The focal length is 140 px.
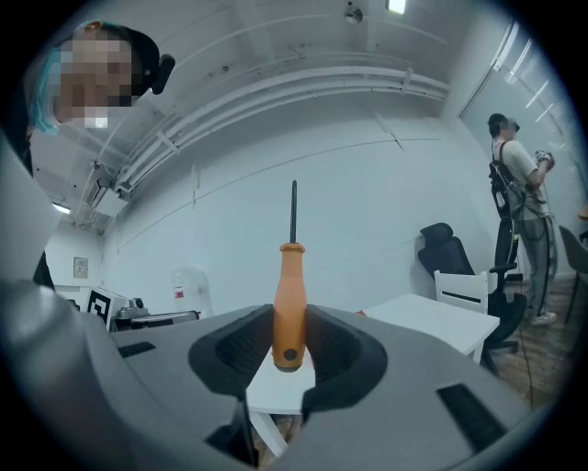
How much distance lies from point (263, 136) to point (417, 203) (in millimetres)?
1871

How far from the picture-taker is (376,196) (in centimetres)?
111.7

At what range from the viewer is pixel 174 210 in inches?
60.52

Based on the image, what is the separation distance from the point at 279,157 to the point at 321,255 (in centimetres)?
110.2

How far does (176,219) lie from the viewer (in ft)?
4.899

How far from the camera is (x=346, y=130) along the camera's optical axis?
4.335ft

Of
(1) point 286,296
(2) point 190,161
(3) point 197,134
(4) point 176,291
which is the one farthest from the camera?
(2) point 190,161

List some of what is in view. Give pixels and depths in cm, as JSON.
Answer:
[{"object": "screwdriver", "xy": [288, 294], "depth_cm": 9.8}]

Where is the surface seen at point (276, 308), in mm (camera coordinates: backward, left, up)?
(-96, 12, -53)

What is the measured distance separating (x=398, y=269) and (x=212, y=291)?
1.700m

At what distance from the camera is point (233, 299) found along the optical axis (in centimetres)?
116.2

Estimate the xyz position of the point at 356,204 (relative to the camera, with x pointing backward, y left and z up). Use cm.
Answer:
(-113.4, -56.3, 28.3)

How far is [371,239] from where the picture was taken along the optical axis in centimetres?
105.6

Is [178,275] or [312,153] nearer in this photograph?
[178,275]

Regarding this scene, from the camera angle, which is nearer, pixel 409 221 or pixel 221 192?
pixel 409 221

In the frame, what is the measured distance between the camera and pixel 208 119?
110.5cm

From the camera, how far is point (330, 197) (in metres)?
1.189

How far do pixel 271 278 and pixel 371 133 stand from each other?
1.894 metres
